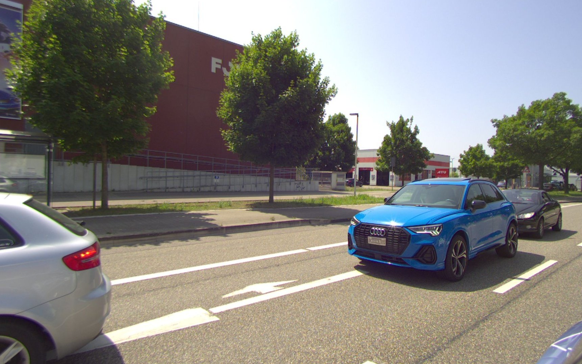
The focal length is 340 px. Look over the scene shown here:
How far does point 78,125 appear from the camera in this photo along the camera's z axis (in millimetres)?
10367

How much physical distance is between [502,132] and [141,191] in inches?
1400

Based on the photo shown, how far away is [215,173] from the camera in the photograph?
23935 millimetres

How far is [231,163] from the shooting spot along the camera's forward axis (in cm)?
2851

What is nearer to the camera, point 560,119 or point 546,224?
point 546,224

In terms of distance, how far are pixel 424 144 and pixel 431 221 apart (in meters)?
35.9

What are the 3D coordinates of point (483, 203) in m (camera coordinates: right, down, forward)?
(3.24, 0.35, 5.61)

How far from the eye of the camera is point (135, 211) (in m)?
12.0

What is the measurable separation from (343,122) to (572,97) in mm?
23821

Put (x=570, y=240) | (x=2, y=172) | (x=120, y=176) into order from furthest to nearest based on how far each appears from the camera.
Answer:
(x=120, y=176) > (x=2, y=172) > (x=570, y=240)

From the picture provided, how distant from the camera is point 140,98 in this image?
36.7 feet

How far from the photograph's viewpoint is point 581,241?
28.8 ft

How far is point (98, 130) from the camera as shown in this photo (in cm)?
1082

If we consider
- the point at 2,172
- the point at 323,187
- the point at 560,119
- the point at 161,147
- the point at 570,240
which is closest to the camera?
the point at 570,240

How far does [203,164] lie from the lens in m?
26.9

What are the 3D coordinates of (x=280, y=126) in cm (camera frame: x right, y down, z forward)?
(-49, -235, 1477)

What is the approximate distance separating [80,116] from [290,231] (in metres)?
7.04

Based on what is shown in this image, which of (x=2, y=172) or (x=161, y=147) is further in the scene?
(x=161, y=147)

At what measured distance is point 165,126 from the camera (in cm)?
2486

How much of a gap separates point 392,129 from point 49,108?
1373 inches

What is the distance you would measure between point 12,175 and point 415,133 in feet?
119

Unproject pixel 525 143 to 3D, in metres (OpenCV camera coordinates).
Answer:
(25.29, -3.94, 35.91)
